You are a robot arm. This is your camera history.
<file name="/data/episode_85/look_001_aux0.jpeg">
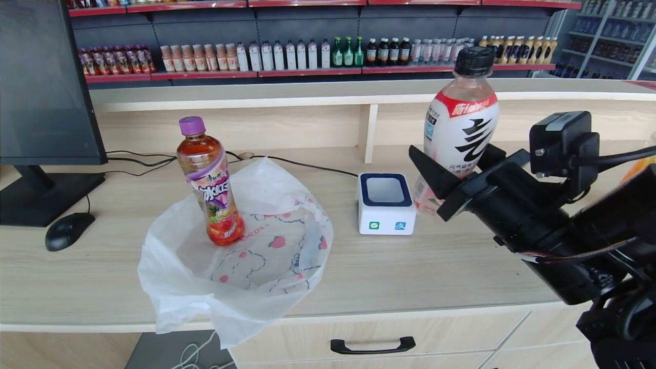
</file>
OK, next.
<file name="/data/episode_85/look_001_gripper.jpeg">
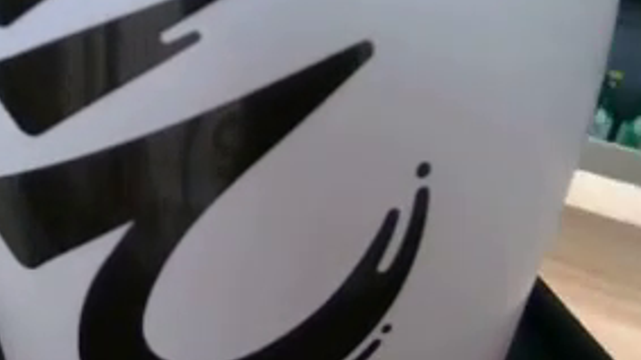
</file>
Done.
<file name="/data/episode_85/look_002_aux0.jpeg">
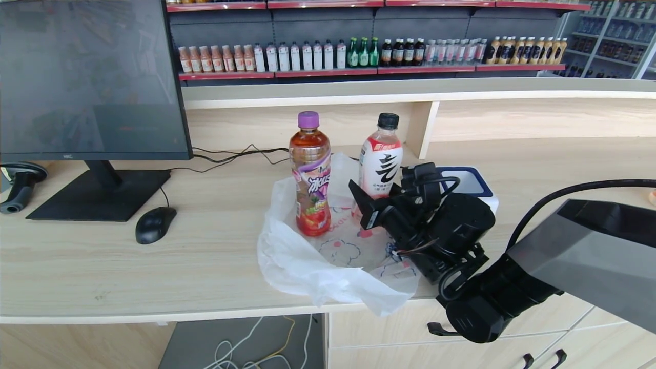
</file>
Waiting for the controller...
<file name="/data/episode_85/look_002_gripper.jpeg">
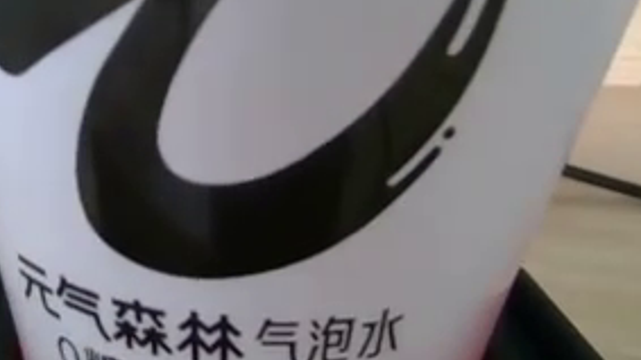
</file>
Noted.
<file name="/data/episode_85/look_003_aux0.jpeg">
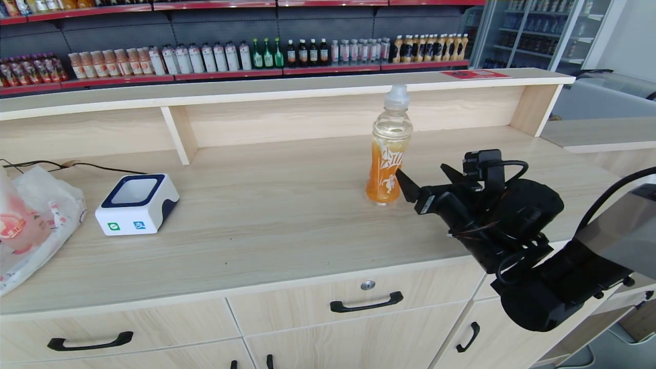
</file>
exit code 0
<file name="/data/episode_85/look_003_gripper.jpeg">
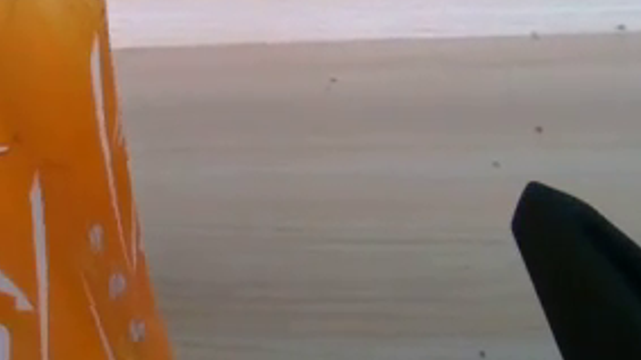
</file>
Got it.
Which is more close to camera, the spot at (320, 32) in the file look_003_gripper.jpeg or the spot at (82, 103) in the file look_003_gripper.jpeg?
spot at (82, 103) in the file look_003_gripper.jpeg
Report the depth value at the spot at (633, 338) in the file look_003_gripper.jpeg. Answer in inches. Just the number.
3.8
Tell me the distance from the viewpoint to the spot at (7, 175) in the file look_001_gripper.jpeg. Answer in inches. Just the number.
2.5
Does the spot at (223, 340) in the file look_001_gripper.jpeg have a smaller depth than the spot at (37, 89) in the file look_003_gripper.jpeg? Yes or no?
yes
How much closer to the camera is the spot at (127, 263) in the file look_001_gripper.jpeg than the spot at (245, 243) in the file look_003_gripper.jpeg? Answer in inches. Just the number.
8.9
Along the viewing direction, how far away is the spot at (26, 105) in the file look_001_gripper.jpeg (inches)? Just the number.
2.3
